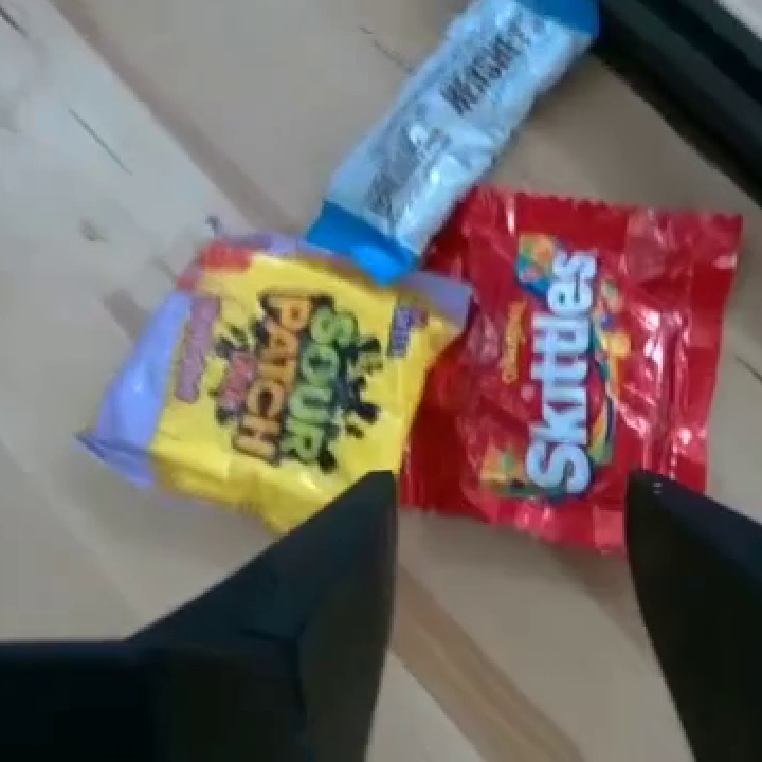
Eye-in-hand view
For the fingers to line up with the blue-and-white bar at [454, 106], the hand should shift 1.1 cm to the left.
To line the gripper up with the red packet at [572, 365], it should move 1.6 cm to the right and 0.4 cm up.
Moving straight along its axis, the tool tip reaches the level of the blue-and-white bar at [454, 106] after 8.0 cm.
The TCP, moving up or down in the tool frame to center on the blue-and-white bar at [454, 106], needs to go 5.9 cm up.
